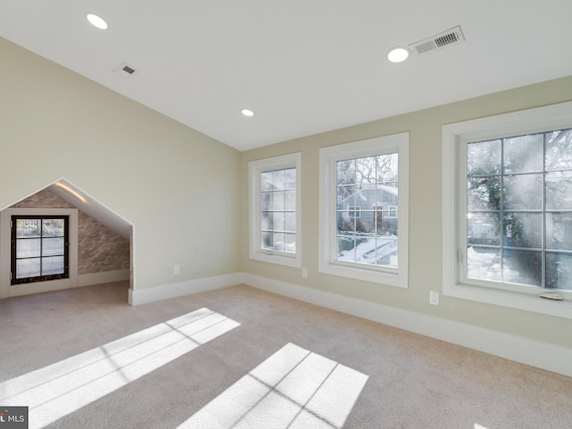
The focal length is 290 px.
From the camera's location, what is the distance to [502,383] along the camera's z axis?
210 centimetres

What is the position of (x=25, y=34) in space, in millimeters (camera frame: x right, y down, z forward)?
(-2509, -1733, 2786)

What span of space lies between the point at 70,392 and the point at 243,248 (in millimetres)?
3121

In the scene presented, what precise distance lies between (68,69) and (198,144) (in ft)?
5.53

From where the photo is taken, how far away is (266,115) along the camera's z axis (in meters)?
3.54

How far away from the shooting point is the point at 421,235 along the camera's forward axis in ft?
9.56

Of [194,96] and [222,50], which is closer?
[222,50]

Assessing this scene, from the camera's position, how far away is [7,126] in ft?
9.51

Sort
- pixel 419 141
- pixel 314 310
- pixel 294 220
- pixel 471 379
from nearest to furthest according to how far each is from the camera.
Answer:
pixel 471 379 < pixel 419 141 < pixel 314 310 < pixel 294 220

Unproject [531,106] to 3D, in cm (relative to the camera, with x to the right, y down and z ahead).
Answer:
(194, -85, 237)

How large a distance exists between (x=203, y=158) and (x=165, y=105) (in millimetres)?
927

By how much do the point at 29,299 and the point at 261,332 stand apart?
346 centimetres

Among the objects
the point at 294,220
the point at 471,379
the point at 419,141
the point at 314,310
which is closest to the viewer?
the point at 471,379

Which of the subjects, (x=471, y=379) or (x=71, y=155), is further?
(x=71, y=155)

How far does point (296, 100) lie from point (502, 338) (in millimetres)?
2868

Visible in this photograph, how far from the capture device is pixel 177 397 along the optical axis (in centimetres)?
191

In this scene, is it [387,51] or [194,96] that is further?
[194,96]

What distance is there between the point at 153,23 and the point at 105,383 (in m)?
2.74

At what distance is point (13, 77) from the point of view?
2929mm

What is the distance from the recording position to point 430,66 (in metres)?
2.33

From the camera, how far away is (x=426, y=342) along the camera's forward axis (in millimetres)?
2739

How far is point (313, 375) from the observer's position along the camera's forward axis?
86.1 inches

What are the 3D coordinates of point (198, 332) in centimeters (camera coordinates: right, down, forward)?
(-87, 117, 291)
